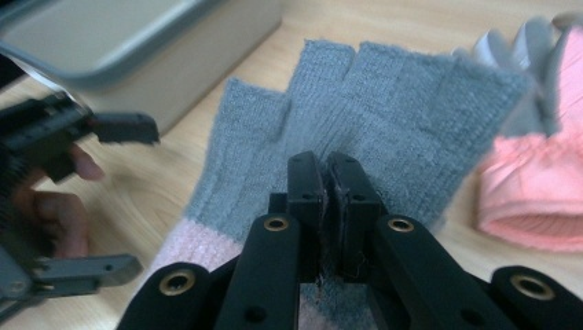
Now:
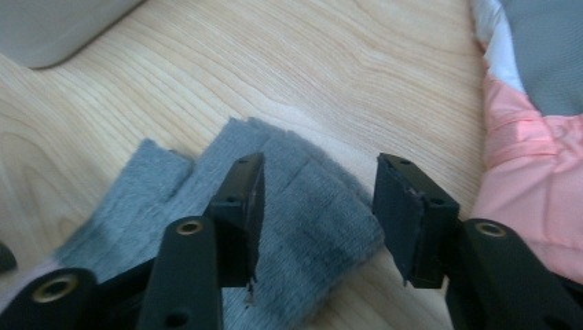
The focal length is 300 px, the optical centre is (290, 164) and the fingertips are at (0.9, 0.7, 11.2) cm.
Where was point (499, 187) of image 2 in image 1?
[492, 179]
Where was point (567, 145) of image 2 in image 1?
[522, 151]
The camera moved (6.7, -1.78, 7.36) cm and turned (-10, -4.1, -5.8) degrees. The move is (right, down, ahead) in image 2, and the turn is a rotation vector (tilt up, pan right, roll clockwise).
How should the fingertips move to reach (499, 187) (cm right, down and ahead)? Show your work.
Match in image 1: (492, 179)
Lens distortion: small
Without the rotation = (492, 179) rotated by (10, 4.1, 5.8) degrees = (525, 149)
Parallax in y = 149 − 187 = -38 px
Pixels from centre = 149 − 164 = -15 px
Depth = (focal length × move down − pixels from centre × move ahead) / parallax = (300 × (-1.78) − (-15) × 7.36) / (-38) = (-534 − (-110.4)) / (-38) = -423.6 / (-38) = 11.1 cm
Right of the camera = (x − centre x) × depth / focal length = (499 − 290) × 11.1 / 300 = 7.7 cm
Down from the camera = (y − centre y) × depth / focal length = (187 − 164) × 11.1 / 300 = 0.9 cm
Offset = (right, down, depth) − fingertips = (7.7, 0.9, 11.1) − (0.9, 0.7, 11.2) = (6.8, 0.2, -0.1) cm
Is that point where the fingertips would close? no
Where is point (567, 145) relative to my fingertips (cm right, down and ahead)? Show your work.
Match in image 1: (522, 151)
Lens distortion: small
Without the rotation = (522, 151) rotated by (10, 4.1, 5.8) degrees = (566, 122)
Parallax in y = 122 − 145 = -23 px
Pixels from centre = 122 − 164 = -42 px
Depth = (focal length × move down − pixels from centre × move ahead) / parallax = (300 × (-1.78) − (-42) × 7.36) / (-23) = (-534 − (-309.12)) / (-23) = -224.88 / (-23) = 9.8 cm
Right of the camera = (x − centre x) × depth / focal length = (567 − 290) × 9.8 / 300 = 9.0 cm
Down from the camera = (y − centre y) × depth / focal length = (145 − 164) × 9.8 / 300 = -0.6 cm
Offset = (right, down, depth) − fingertips = (9.0, -0.6, 9.8) − (0.9, 0.7, 11.2) = (8.1, -1.3, -1.4) cm
Is that point where the fingertips would close? no
